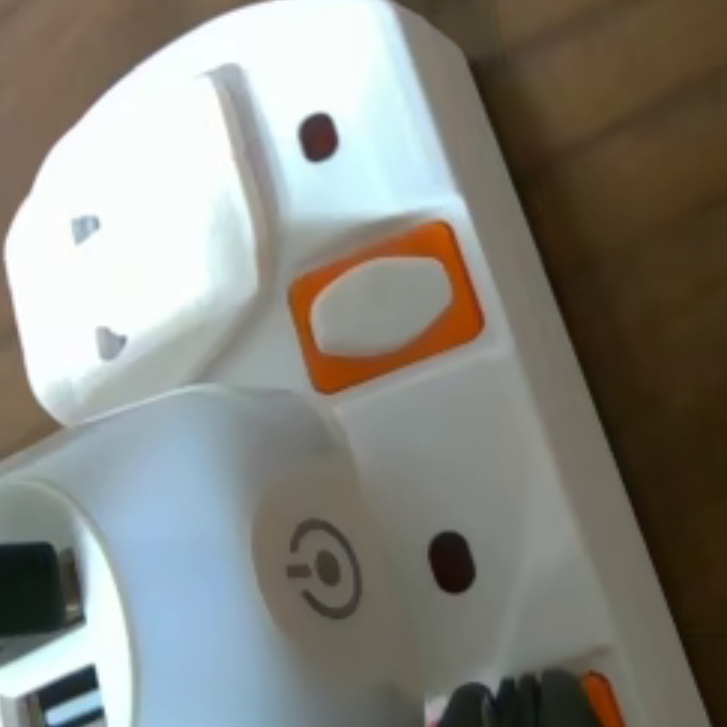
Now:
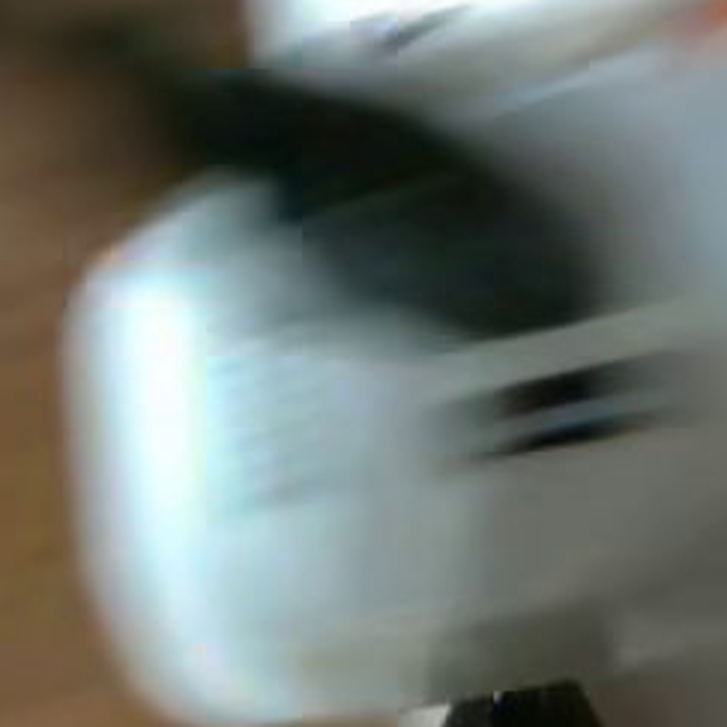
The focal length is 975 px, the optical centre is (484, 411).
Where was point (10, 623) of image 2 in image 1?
out of view
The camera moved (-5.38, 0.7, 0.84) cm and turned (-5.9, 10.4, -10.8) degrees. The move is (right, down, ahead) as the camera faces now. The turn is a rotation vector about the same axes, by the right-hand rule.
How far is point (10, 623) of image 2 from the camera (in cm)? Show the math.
Match in image 1: out of view, so can't triangulate
Depth ≈ 15.8 cm
